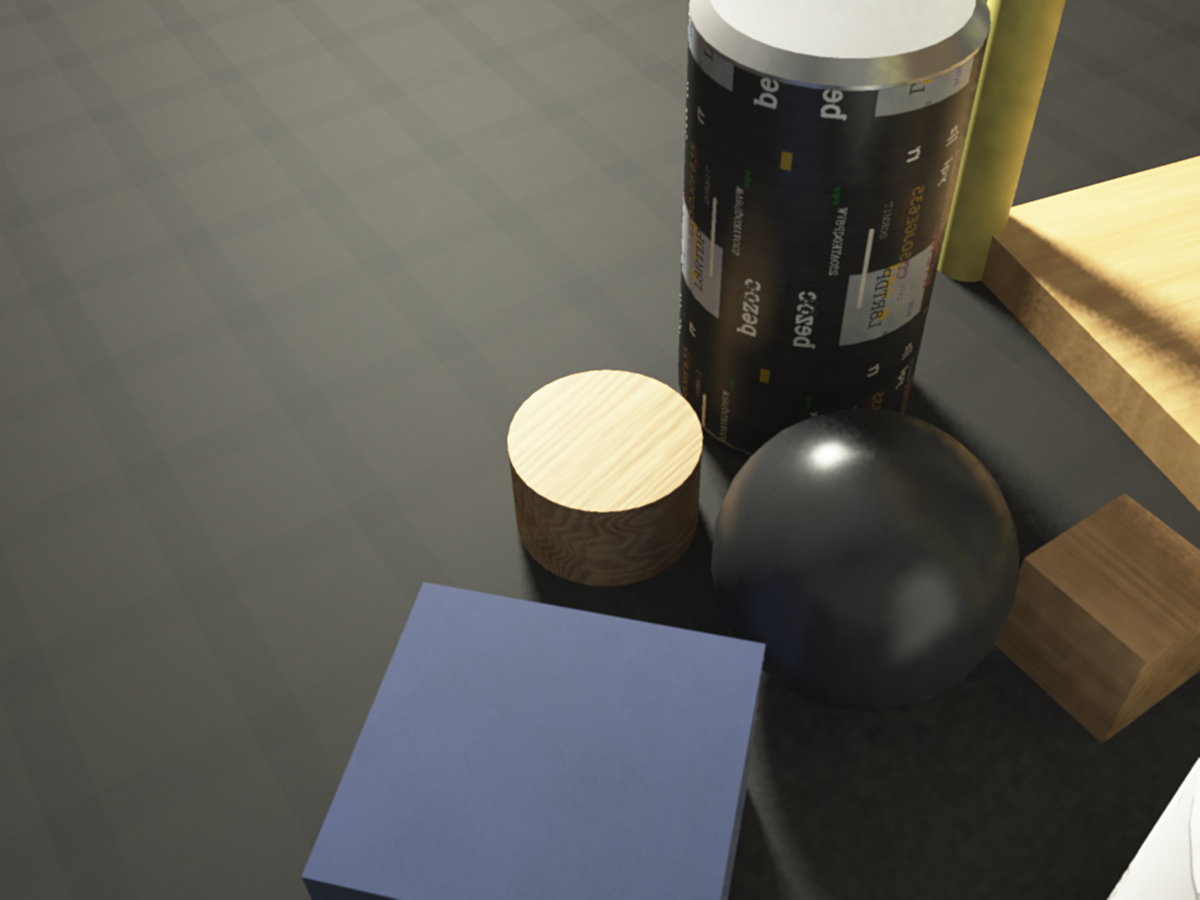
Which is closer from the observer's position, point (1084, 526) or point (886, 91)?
point (886, 91)

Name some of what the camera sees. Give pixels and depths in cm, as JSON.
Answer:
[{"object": "cylinder", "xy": [606, 476], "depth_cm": 30.3}, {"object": "ball", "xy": [866, 559], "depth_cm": 24.6}]

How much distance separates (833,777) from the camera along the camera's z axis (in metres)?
0.279

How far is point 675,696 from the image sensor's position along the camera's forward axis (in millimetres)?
230

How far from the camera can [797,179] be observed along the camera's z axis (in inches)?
10.78

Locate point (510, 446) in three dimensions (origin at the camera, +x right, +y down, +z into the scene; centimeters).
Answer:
(-2.2, -0.1, 31.1)

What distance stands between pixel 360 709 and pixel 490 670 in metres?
0.072

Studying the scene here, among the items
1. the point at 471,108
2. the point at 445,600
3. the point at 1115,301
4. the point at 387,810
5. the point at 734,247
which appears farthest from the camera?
the point at 471,108

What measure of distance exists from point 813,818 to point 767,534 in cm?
6.6

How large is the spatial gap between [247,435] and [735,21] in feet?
0.590

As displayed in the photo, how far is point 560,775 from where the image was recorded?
0.722 ft

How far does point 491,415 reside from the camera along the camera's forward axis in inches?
14.16

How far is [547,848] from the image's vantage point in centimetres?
21.1

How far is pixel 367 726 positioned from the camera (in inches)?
8.96

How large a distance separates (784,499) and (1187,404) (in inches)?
5.57

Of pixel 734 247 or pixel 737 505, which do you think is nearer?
pixel 737 505

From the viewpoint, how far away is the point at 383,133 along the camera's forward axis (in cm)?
46.1

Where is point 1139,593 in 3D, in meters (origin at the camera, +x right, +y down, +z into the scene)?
(0.117, 0.031, 0.271)
